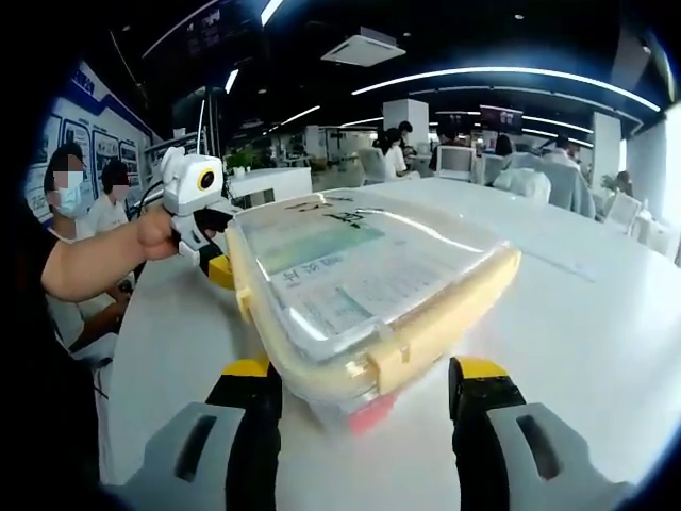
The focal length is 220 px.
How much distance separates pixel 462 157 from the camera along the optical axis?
2130 millimetres

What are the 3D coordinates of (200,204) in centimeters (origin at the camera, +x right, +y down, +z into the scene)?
(-20.2, -6.9, 22.2)

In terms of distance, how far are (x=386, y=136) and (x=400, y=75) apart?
111.20 inches

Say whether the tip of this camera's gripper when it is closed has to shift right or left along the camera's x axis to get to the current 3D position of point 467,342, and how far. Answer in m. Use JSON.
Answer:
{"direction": "right", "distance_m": 0.078}

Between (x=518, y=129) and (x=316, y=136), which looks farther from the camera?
(x=316, y=136)

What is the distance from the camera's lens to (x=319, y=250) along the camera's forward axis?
5.58 inches

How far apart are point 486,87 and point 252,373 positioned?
5509 millimetres

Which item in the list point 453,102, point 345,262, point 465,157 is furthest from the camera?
point 453,102

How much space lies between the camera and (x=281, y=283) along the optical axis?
0.359 ft

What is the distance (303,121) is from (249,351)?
18.372 ft

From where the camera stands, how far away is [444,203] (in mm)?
565

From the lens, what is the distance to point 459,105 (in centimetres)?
383.9

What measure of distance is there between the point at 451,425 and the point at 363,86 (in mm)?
5530

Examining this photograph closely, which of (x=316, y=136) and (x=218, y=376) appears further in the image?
(x=316, y=136)

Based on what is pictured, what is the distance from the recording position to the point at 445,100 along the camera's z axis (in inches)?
153.57

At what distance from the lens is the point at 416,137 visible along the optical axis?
425.8 centimetres

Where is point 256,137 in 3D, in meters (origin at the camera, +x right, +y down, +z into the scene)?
(-2.435, -2.818, 4.228)

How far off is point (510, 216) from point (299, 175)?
6.223 feet

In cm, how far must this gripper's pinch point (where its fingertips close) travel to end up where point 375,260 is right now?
5.5

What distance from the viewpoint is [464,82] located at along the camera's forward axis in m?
3.267

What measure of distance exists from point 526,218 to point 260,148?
5.380 m

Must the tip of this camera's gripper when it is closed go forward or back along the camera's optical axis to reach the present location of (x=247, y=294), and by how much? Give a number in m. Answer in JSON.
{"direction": "back", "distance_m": 0.027}

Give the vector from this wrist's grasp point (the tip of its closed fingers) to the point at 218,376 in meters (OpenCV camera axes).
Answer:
(-0.128, 0.039, 0.010)

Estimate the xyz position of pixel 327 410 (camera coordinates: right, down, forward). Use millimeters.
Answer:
(-23, 98, 123)

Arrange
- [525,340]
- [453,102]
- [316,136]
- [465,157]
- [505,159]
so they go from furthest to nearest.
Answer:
[316,136], [453,102], [465,157], [505,159], [525,340]

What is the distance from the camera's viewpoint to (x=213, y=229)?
0.838ft

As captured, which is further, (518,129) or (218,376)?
(518,129)
